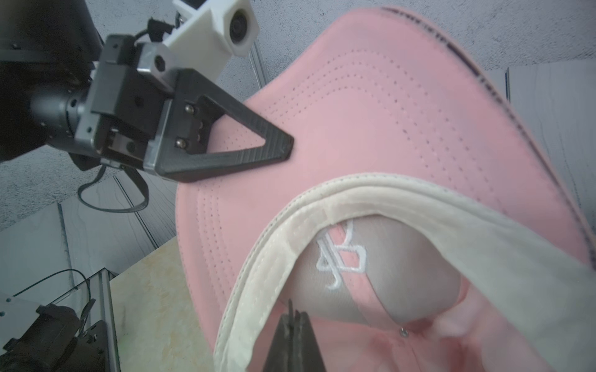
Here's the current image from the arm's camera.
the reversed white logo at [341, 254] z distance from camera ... 10.4cm
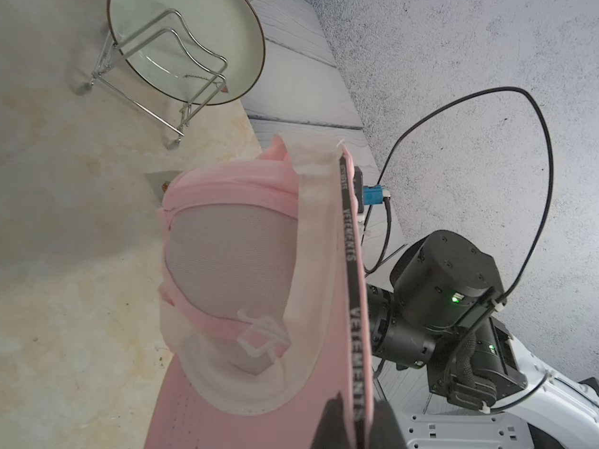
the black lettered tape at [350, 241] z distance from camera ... 9.7cm
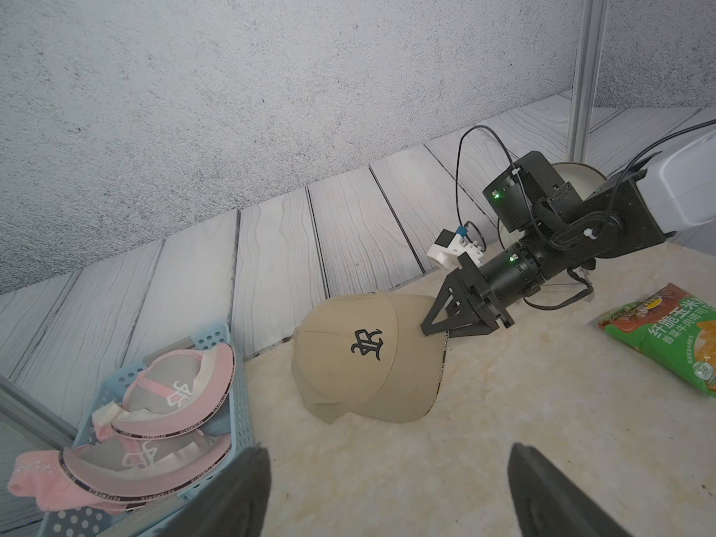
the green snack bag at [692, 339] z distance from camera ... 32.7cm
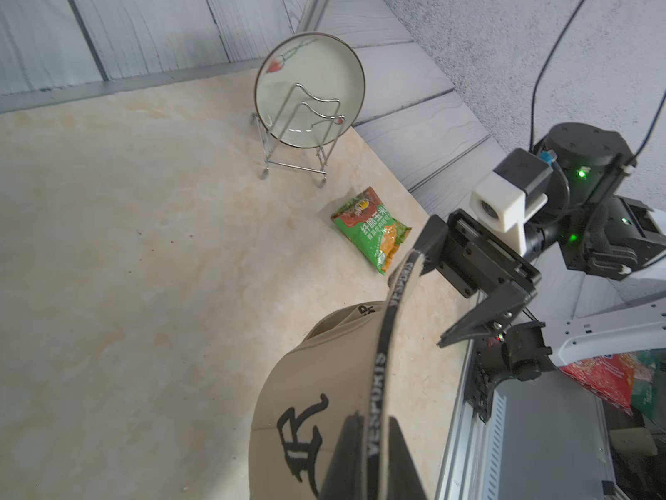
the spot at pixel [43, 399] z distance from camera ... 25.8cm
